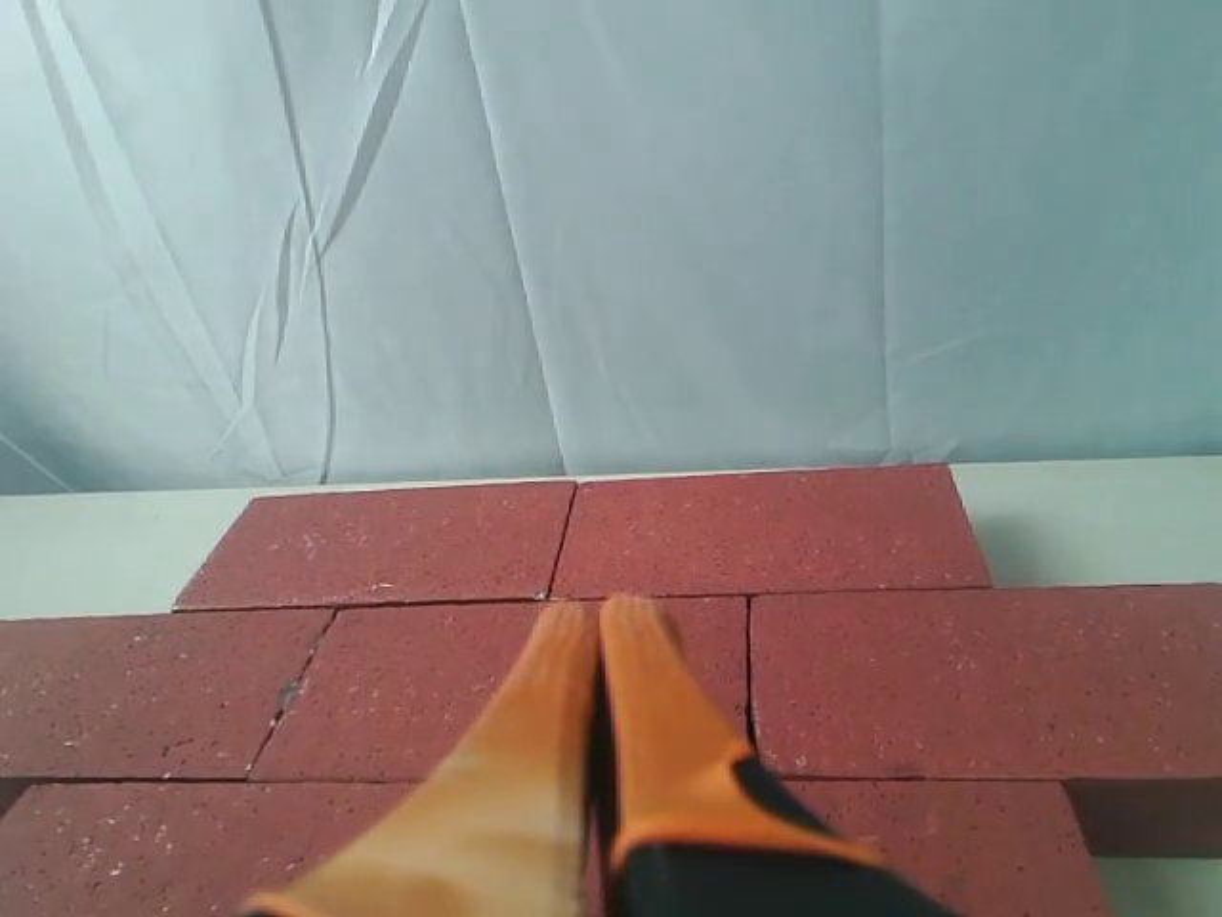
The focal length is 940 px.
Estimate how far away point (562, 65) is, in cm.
58.1
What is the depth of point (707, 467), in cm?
72.5
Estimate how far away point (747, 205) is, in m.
0.609
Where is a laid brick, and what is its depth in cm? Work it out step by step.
Pixel: (422, 543)
Opposite edges: (212, 555), (559, 538)
Size in the image = √((559 − 212)² + (555 − 538)²) = 347 px
Actual size ≈ 23.3 cm
Depth = focal length × actual size ÷ size in the image = 940 × 23.3 ÷ 347 = 63.1 cm
